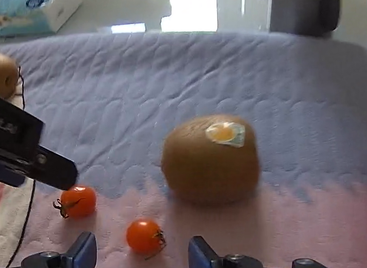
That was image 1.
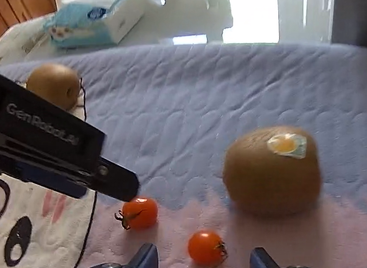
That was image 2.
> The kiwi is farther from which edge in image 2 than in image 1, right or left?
left
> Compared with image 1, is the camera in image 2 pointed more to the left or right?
left
